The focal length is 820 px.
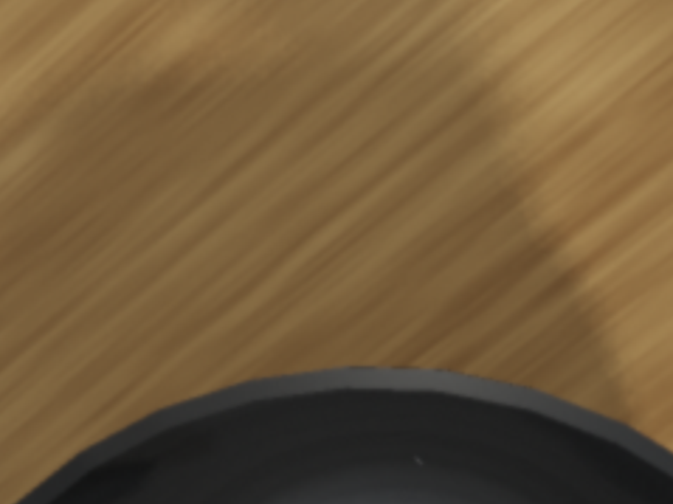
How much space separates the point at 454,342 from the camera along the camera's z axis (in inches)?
6.34

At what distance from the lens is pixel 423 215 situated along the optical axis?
15.9 centimetres

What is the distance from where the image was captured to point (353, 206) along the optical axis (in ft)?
0.526

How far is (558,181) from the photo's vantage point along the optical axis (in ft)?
0.504

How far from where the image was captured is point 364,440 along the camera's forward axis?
15.2 centimetres

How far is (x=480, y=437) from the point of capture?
14.5cm
